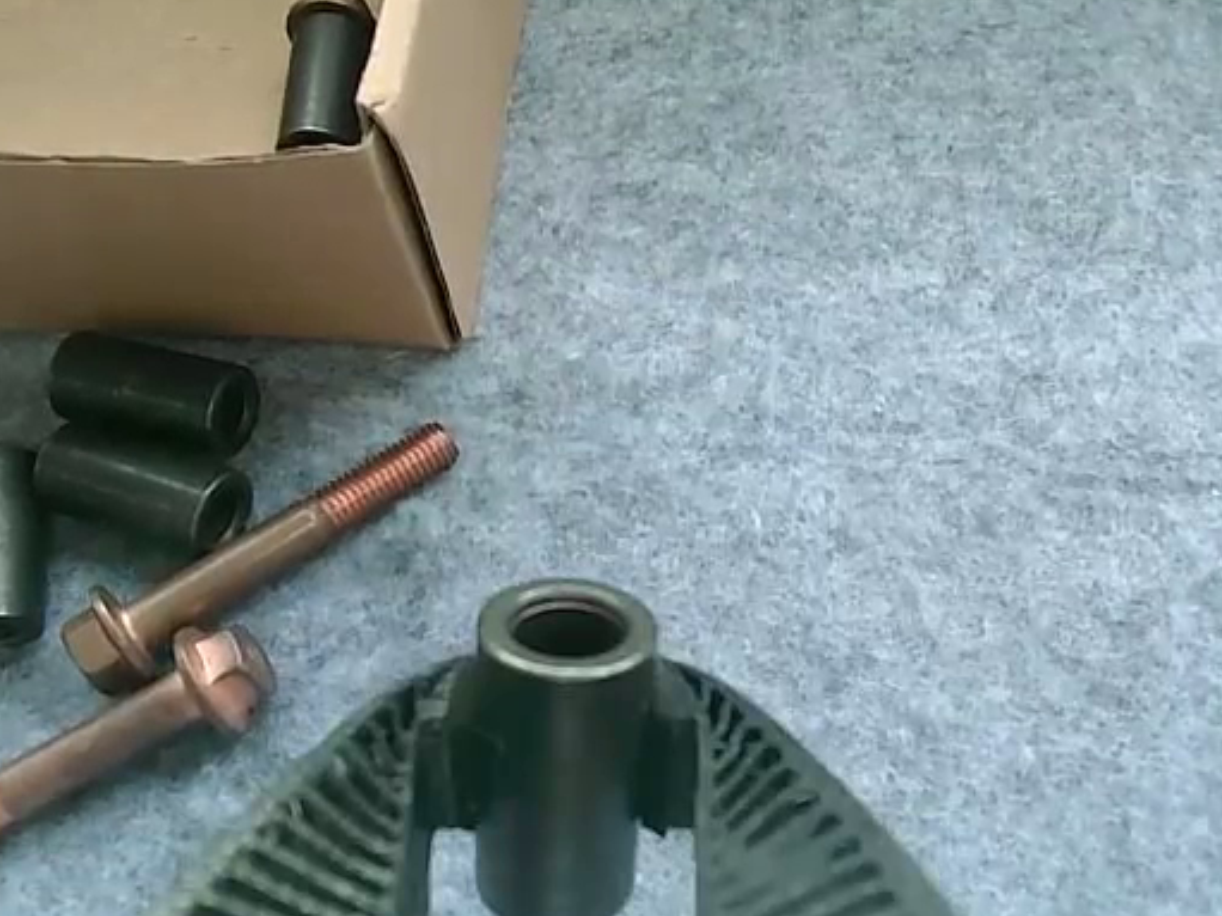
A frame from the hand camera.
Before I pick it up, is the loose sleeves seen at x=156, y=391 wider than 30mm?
no

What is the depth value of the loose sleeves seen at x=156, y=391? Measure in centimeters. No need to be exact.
20cm

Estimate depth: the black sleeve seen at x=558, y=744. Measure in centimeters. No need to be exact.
11cm

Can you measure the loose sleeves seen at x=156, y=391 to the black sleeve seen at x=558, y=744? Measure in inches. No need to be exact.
5in

